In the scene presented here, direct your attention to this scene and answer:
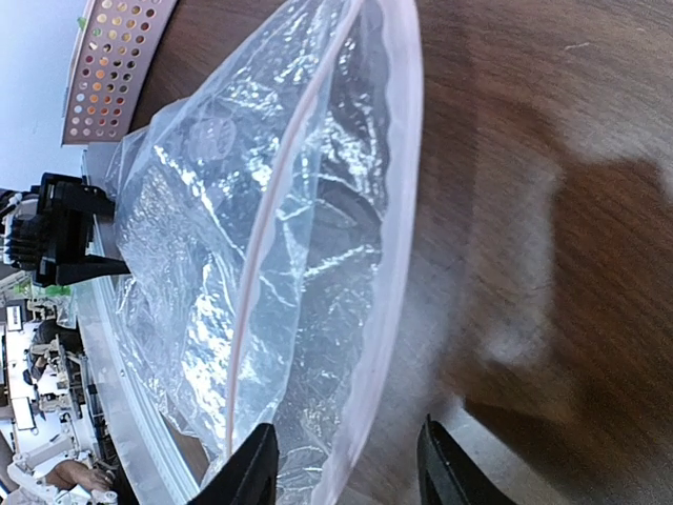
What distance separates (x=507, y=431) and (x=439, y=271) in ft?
0.184

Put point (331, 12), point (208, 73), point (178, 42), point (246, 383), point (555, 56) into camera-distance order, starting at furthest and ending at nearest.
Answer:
point (178, 42) > point (208, 73) > point (246, 383) > point (331, 12) > point (555, 56)

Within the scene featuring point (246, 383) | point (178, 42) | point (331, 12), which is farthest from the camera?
point (178, 42)

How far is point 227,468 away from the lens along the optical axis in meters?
0.069

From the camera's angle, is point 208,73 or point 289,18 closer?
point 289,18

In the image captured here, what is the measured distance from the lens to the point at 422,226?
112mm

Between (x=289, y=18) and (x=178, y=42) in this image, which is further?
(x=178, y=42)

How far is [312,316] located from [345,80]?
0.290 ft

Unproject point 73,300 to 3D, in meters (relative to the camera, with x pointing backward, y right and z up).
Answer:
(-0.888, -0.838, -0.156)

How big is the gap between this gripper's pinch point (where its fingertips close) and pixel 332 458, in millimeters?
52

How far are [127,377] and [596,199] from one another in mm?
523

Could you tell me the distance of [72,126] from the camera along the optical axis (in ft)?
0.981

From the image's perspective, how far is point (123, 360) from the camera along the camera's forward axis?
0.418 m

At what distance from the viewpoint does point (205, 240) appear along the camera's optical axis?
169 millimetres

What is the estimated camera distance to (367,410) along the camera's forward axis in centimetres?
12.4

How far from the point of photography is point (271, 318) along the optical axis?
0.466 feet

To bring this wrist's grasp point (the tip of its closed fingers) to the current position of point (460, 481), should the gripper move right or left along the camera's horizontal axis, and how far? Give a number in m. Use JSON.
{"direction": "right", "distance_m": 0.023}

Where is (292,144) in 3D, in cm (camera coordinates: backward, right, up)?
(-13.3, -1.9, 4.1)

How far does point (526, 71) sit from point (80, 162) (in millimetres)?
985

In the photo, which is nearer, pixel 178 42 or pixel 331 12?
pixel 331 12

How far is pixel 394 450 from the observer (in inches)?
4.83

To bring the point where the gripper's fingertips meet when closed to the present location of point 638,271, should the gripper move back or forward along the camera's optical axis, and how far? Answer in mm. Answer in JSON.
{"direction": "back", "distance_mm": 23}

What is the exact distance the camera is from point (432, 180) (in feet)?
0.356

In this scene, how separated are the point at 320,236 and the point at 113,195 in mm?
262

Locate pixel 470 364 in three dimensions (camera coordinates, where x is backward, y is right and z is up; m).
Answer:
(-0.102, 0.040, -0.035)

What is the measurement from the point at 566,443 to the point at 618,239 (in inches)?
2.36

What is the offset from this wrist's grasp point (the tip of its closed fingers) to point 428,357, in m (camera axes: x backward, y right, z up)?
(-0.020, 0.027, 0.019)
